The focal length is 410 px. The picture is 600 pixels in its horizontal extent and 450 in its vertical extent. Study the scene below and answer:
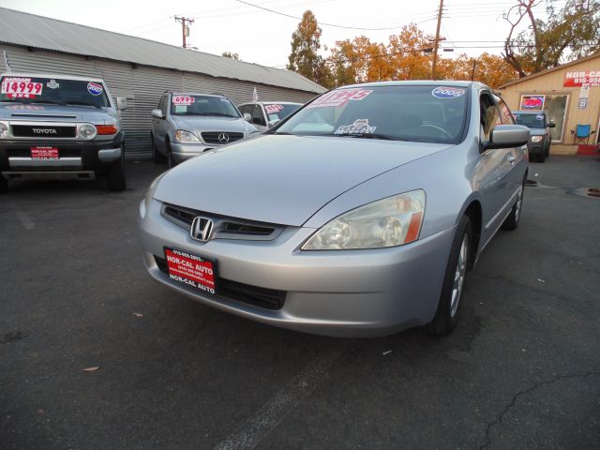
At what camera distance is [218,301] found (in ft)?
6.45

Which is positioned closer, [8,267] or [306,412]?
[306,412]

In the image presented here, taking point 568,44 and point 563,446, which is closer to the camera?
point 563,446

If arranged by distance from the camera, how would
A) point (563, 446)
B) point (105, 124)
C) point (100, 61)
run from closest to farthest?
point (563, 446) → point (105, 124) → point (100, 61)

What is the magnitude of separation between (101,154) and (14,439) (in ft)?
15.6

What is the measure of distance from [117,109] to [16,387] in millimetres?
6162

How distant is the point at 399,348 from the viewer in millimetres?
2258

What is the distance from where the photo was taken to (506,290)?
310 cm

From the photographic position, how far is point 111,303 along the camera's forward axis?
108 inches

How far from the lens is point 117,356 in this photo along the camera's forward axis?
7.02 feet

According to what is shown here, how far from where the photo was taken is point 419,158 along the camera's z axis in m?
2.18

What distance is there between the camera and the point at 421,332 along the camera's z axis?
238cm

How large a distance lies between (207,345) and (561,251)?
11.8ft

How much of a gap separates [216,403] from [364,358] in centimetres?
80

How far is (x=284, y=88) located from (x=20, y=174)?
46.7 feet

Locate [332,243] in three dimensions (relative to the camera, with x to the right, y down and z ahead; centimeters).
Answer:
(14, 8, 176)

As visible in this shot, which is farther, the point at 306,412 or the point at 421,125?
the point at 421,125

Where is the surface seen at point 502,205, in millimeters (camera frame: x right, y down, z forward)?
(1659, -158, 3385)

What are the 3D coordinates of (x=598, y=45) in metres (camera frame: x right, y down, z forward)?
(17.77, -10.68, 24.53)

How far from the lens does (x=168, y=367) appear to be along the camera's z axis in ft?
6.75

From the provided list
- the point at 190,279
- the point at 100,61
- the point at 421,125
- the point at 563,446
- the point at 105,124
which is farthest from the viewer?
the point at 100,61

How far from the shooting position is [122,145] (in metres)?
6.25

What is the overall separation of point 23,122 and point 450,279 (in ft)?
18.0
